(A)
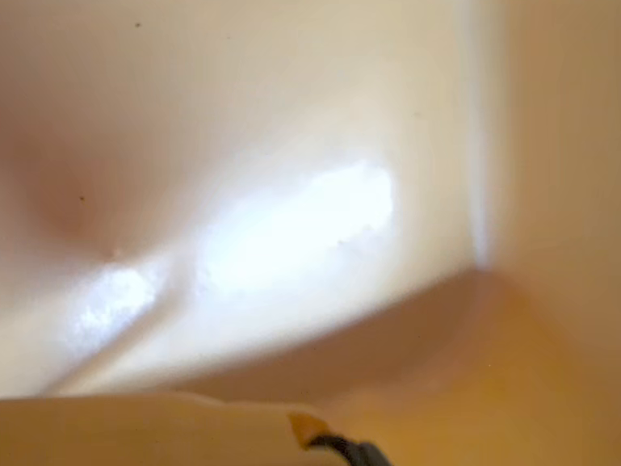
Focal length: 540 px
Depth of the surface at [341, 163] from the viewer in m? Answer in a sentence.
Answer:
The surface at [341, 163] sits 0.158 m from the camera.
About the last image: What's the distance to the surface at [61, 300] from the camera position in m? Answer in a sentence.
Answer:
The surface at [61, 300] lies at roughly 0.141 m from the camera.
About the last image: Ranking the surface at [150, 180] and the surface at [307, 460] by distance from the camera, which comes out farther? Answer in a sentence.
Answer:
Out of the surface at [150, 180] and the surface at [307, 460], the one further from the camera is the surface at [150, 180].
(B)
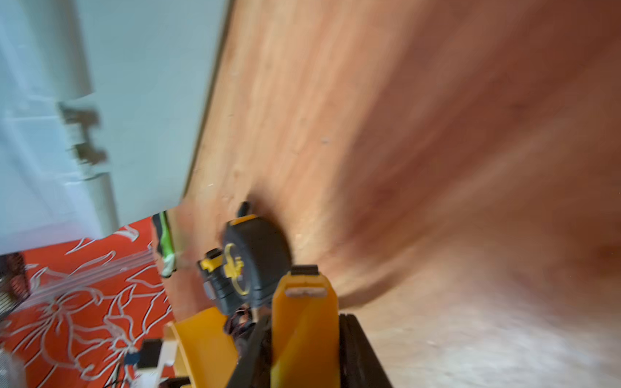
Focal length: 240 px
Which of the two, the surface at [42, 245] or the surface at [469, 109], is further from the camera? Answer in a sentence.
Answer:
Ranking the surface at [42, 245] and the surface at [469, 109] by depth, the farther comes out as the surface at [42, 245].
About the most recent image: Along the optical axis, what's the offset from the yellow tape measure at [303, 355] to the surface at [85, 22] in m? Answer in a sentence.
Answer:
The extra depth of the surface at [85, 22] over the yellow tape measure at [303, 355] is 0.057 m.
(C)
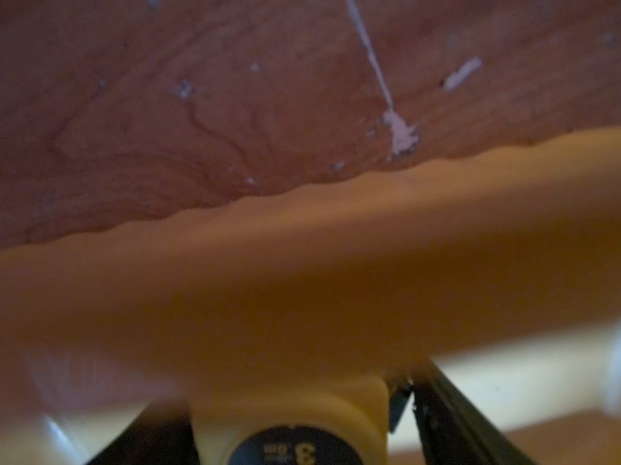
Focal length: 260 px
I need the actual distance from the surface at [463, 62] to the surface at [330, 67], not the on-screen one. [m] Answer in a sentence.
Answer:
The actual distance between the surface at [463, 62] and the surface at [330, 67] is close to 0.033 m.
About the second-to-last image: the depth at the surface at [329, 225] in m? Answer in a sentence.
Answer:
In camera coordinates, the surface at [329, 225] has a depth of 0.152 m.
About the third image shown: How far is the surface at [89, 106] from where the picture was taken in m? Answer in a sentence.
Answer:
The camera is separated from the surface at [89, 106] by 0.065 m.
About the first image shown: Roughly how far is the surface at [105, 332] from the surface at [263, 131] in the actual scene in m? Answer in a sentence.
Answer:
The actual distance between the surface at [105, 332] and the surface at [263, 131] is close to 0.069 m.
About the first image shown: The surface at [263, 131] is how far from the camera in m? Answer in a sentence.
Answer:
Relative to the camera, the surface at [263, 131] sits at a depth of 0.145 m.
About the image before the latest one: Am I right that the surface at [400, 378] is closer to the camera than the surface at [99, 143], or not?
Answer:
yep
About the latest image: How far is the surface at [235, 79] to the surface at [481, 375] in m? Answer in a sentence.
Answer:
The vector from the surface at [235, 79] to the surface at [481, 375] has a length of 0.123 m.
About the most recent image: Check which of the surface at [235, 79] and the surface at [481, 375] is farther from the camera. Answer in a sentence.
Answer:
Measured from the camera, the farther of the surface at [235, 79] and the surface at [481, 375] is the surface at [481, 375].
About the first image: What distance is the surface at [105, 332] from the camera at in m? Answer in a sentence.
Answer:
The image puts the surface at [105, 332] at a depth of 0.150 m.
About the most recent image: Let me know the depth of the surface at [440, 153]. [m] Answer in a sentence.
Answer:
The z-distance from the camera to the surface at [440, 153] is 0.072 m.
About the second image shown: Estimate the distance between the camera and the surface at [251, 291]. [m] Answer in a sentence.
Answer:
The distance from the camera to the surface at [251, 291] comes out to 0.178 m.
